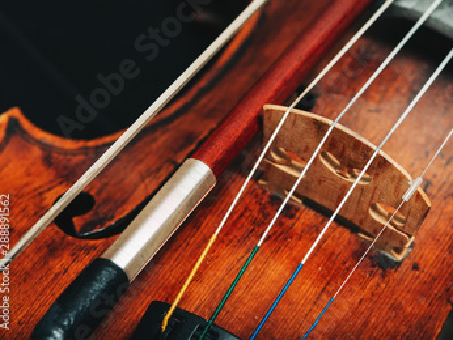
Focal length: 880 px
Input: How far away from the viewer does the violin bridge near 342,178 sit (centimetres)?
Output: 18.6
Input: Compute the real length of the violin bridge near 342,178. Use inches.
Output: 1.6
